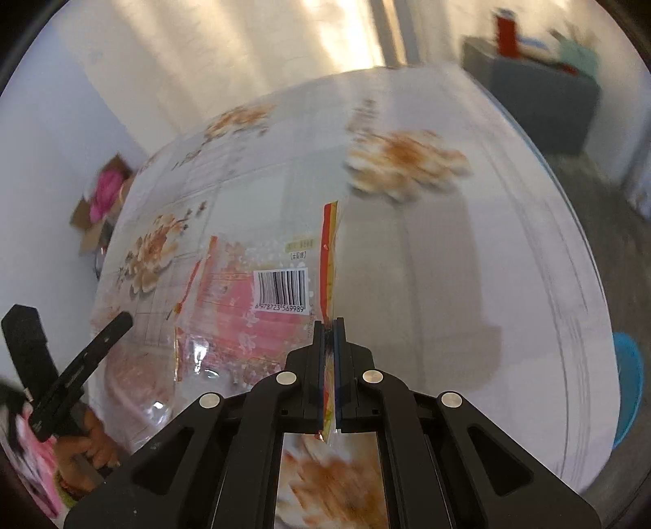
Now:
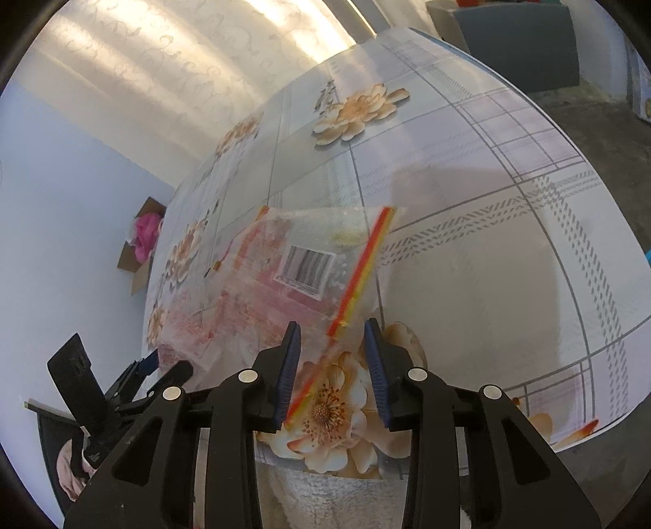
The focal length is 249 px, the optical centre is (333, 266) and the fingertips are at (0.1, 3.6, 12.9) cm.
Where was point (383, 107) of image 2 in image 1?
[438, 168]
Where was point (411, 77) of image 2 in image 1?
[468, 138]
